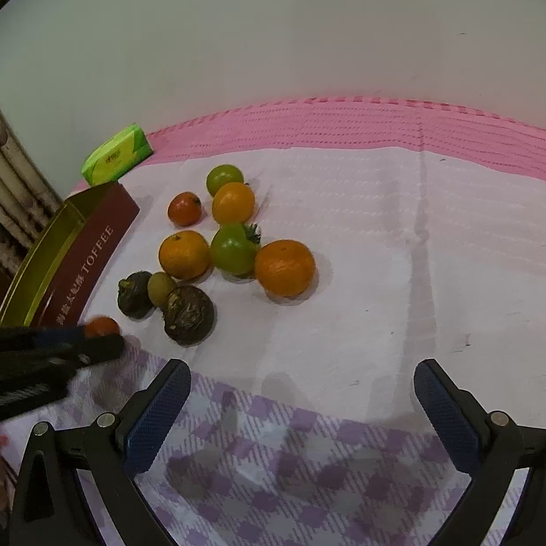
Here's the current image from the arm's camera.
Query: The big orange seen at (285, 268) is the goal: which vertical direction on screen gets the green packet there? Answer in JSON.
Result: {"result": "down"}
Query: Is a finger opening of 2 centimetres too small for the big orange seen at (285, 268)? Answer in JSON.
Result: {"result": true}
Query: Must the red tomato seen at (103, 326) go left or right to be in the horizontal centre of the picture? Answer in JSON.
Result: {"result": "right"}
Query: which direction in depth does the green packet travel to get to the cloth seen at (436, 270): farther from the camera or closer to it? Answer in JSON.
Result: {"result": "closer"}
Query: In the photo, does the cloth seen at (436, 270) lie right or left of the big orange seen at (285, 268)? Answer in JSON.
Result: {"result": "right"}
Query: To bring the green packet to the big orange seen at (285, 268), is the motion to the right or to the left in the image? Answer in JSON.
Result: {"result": "right"}
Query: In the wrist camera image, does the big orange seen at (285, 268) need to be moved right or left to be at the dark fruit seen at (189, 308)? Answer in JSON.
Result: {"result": "left"}
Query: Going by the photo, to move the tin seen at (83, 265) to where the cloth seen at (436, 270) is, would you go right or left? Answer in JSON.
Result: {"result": "right"}
